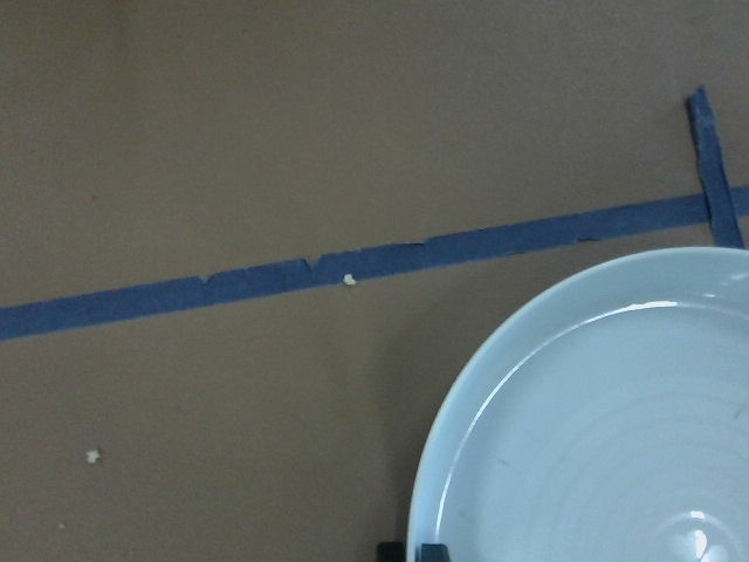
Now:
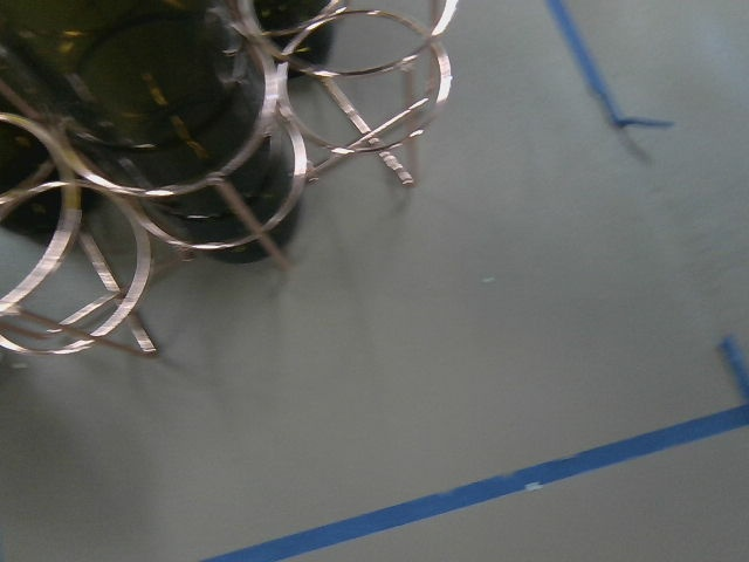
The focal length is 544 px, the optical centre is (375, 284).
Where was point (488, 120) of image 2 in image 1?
out of view
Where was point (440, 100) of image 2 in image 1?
out of view
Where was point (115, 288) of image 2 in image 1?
out of view
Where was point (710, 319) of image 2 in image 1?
[682, 65]
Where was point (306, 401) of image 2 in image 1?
[11, 115]
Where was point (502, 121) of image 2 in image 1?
out of view
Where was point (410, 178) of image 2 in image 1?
out of view
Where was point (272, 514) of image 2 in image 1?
out of view
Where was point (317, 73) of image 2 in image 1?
out of view
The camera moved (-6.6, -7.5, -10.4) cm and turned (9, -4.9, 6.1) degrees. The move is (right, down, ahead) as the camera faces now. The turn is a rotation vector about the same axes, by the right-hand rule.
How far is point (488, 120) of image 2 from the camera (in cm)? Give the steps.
In image 1: out of view, so can't triangulate
Depth by eye ≈ 32.9 cm
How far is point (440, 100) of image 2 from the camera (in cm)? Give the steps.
In image 1: out of view, so can't triangulate
Depth by eye ≈ 33.1 cm
